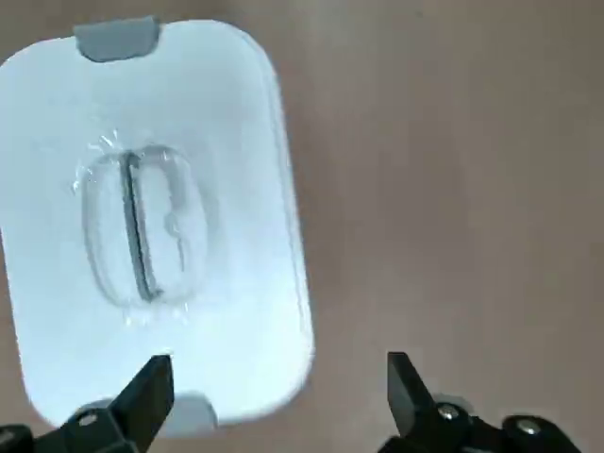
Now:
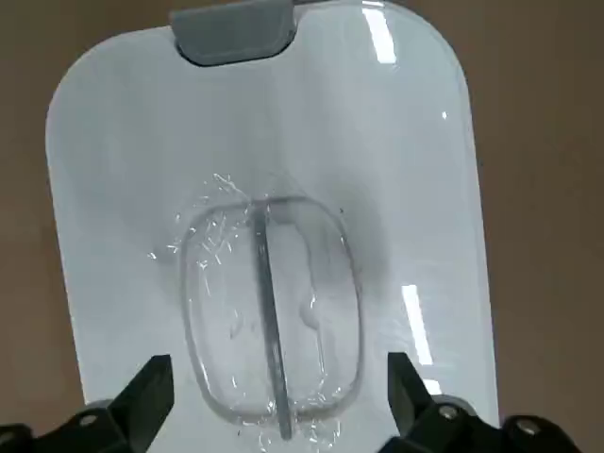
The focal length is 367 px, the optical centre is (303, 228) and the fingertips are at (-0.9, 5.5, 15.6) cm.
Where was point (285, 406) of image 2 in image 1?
[156, 295]
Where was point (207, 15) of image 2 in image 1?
[102, 28]
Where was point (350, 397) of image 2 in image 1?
[202, 287]
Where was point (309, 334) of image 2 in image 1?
[172, 241]
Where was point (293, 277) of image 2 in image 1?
[160, 201]
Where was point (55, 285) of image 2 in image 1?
out of view
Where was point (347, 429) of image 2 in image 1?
[199, 309]
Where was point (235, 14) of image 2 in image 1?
[121, 28]
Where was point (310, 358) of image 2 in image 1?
[174, 259]
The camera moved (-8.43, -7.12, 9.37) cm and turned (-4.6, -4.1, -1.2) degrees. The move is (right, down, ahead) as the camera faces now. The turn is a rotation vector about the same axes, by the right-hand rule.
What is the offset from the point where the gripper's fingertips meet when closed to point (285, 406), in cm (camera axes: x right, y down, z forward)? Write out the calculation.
Same point in image 1: (156, 295)
Lens distortion: small
Without the rotation = (156, 295) rotated by (4.6, 4.1, 1.2) degrees = (186, 261)
Disparity in y = 261 - 406 = -145 px
Pixels from centre = 261 - 228 = 33 px
Depth = (focal length * move down - pixels from centre * move ahead) / disparity = (367 * (-7.12) - 33 * 9.37) / (-145) = (-2613.04 - 309.21) / (-145) = -2922.25 / (-145) = 20.2 cm
Right of the camera: about -1.0 cm
Down from the camera: about 9.9 cm
Offset = (right, down, depth) - fingertips = (-1.0, 9.9, 20.2) - (-0.9, 5.5, 15.6) = (-0.1, 4.4, 4.6) cm
If I closed now, would that point be between the fingertips? no
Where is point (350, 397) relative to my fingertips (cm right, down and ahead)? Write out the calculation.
Same point in image 1: (202, 287)
Lens distortion: small
Without the rotation = (202, 287) rotated by (4.6, 4.1, 1.2) degrees = (230, 255)
Disparity in y = 255 - 397 = -142 px
Pixels from centre = 255 - 228 = 27 px
Depth = (focal length * move down - pixels from centre * move ahead) / disparity = (367 * (-7.12) - 27 * 9.37) / (-142) = (-2613.04 - 252.99) / (-142) = -2866.03 / (-142) = 20.2 cm
Right of the camera = (x - centre x) * depth / focal length = (350 - 303) * 20.2 / 367 = 2.6 cm
Down from the camera = (y - centre y) * depth / focal length = (397 - 228) * 20.2 / 367 = 9.3 cm
Offset = (right, down, depth) - fingertips = (2.6, 9.3, 20.2) - (-0.9, 5.5, 15.6) = (3.5, 3.8, 4.6) cm
If I closed now, would that point be between the fingertips? no
